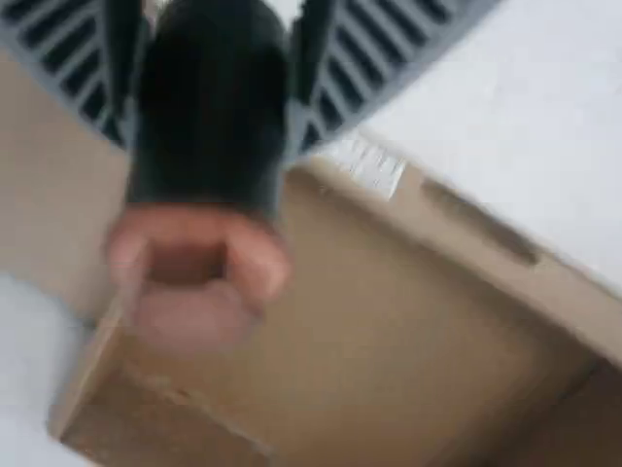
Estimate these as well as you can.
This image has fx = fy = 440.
(1) Estimate the distance from the camera to pixel (252, 57). Round it.
Solution: 9 centimeters.
(2) For this image, determine the depth of pixel (190, 156). Round it.
Solution: 8 centimeters.
(3) From pixel (357, 68), how far is pixel (174, 188)? Round it.
Solution: 4 centimeters.
